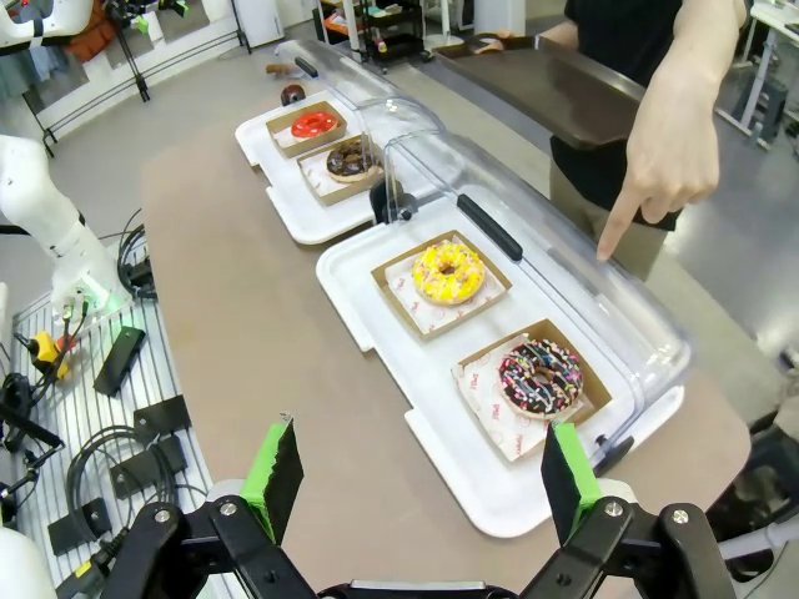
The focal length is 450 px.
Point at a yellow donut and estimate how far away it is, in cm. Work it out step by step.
Pixel: (447, 271)
Edges: (424, 297), (471, 250)
Size in the image = sqrt((471 - 424)^2 + (297 - 250)^2) = 66 px
Actual size ≈ 9.2 cm
Distance = focal length * actual size / size in the image = 450 * 9.2 / 66 = 62.7 cm
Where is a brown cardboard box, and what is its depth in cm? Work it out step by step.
Pixel: (378, 273)
Edges: (395, 308), (487, 258)
Size in the image = sqrt((487 - 395)^2 + (308 - 258)^2) = 105 px
Actual size ≈ 14.3 cm
Distance = focal length * actual size / size in the image = 450 * 14.3 / 105 = 61.3 cm
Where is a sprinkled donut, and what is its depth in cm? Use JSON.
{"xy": [539, 373], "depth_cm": 50.1}
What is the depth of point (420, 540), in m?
0.433
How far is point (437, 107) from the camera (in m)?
2.485
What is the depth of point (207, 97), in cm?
278.0
